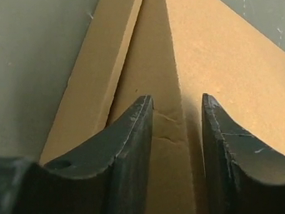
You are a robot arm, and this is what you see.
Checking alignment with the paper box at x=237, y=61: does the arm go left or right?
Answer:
Right
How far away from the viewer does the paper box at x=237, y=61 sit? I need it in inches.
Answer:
8.7 inches
